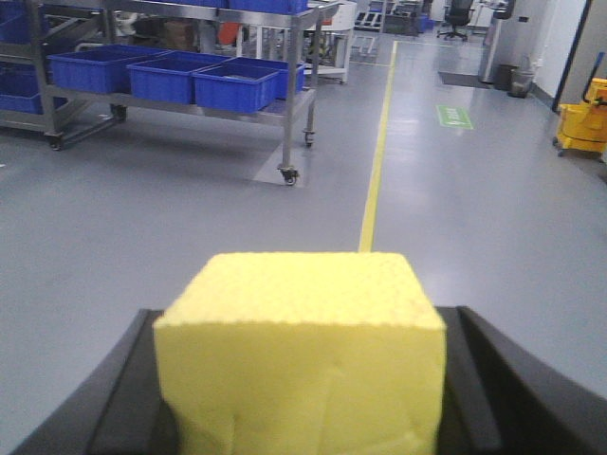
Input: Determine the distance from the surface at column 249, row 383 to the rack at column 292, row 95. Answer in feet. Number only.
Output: 8
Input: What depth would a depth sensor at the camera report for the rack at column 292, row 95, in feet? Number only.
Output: 8
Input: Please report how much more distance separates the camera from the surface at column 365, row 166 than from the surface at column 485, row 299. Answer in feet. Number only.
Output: 4
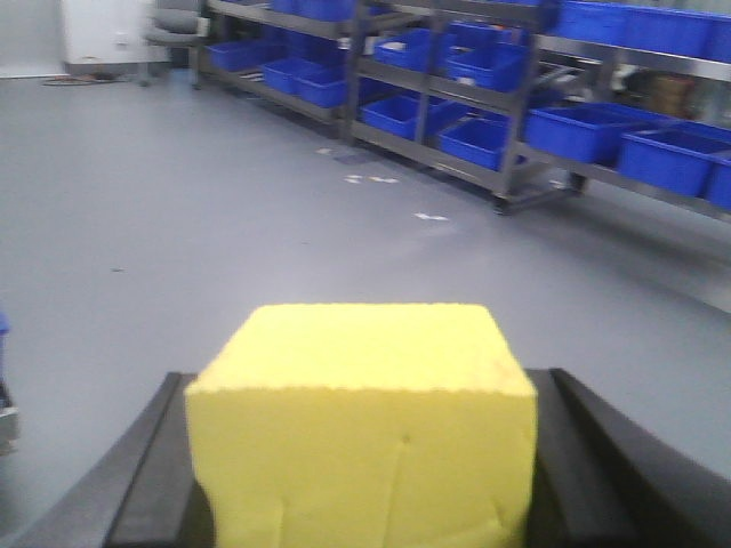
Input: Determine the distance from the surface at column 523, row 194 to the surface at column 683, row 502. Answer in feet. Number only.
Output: 10
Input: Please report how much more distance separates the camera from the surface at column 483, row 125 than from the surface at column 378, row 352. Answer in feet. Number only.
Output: 11
